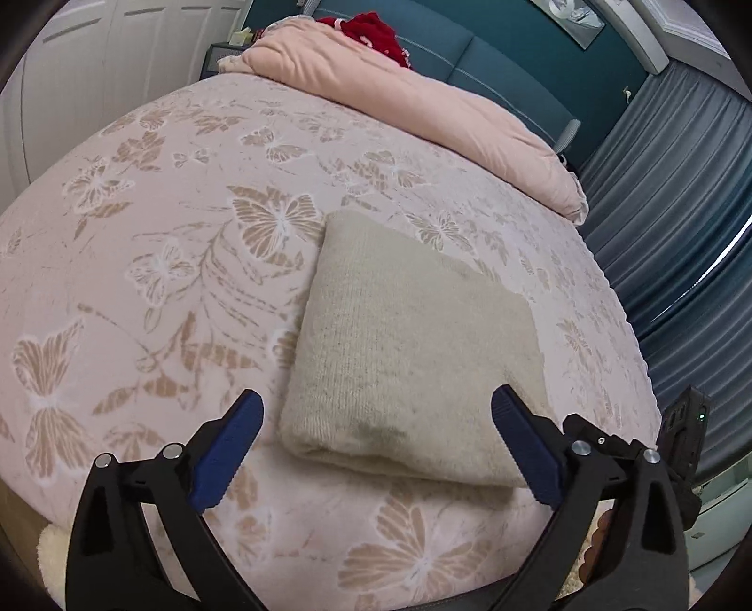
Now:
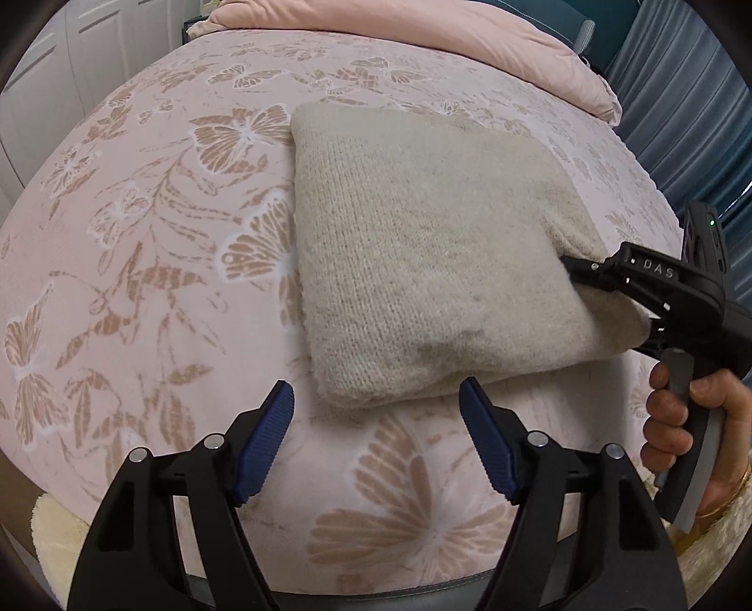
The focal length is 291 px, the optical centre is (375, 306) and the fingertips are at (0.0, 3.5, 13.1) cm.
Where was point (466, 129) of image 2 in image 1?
[464, 275]
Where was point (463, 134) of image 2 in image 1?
[459, 280]
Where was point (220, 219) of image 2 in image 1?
[268, 311]
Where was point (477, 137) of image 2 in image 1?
[469, 284]
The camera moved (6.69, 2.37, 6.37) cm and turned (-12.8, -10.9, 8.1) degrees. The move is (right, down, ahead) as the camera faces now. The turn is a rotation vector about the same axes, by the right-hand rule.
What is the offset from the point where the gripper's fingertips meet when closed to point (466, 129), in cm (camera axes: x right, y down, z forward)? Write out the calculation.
Match in image 1: (464, 275)
Lens distortion: too large to triangulate
Depth by eye ≈ 23.0 cm
Right of the camera ≈ 8.8 cm
Down from the camera ≈ -17.0 cm
From the fingertips = (right, down, depth) − fingertips = (8.8, -17.0, 23.0) − (0.0, 3.5, 13.1) = (8.8, -20.5, 9.9) cm
Would closing now pinch that exact spot? no
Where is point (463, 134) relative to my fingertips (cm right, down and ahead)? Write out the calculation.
Match in image 1: (459, 280)
Lens distortion: too large to triangulate
Depth by eye ≈ 22.2 cm
Right of the camera ≈ 8.0 cm
Down from the camera ≈ -15.6 cm
From the fingertips = (right, down, depth) − fingertips = (8.0, -15.6, 22.2) − (0.0, 3.5, 13.1) = (8.0, -19.1, 9.1) cm
Would closing now pinch that exact spot? no
